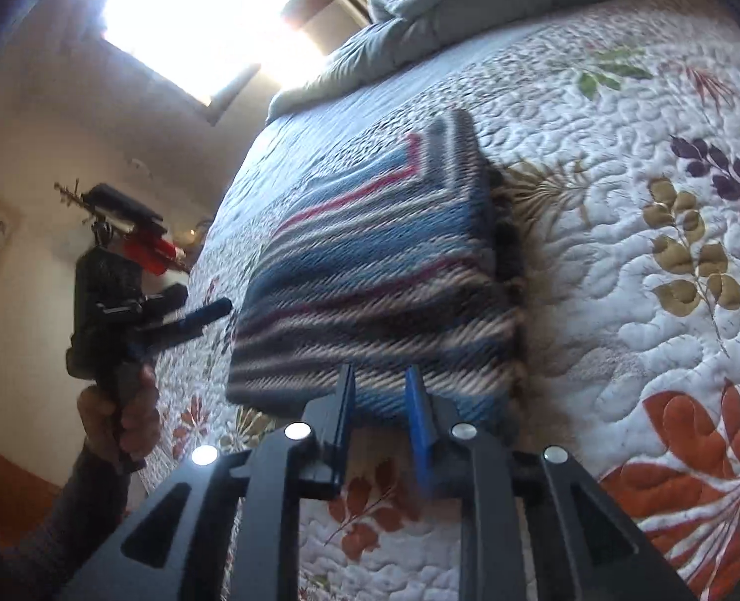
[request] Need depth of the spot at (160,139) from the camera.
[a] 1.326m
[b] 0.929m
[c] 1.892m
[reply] [c] 1.892m
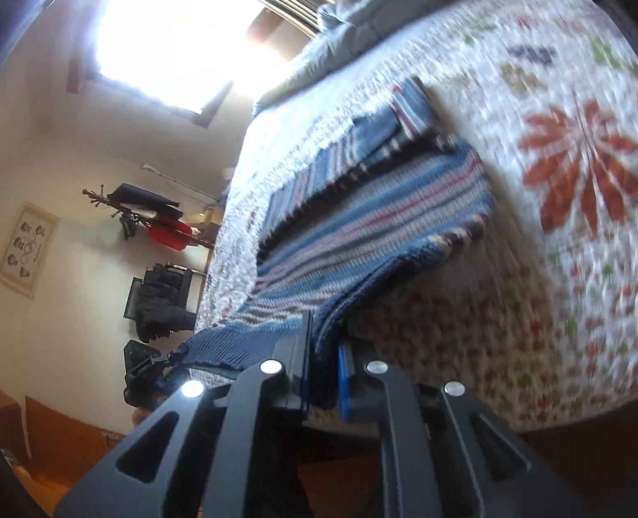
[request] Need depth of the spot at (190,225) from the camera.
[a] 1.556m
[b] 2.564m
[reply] [b] 2.564m
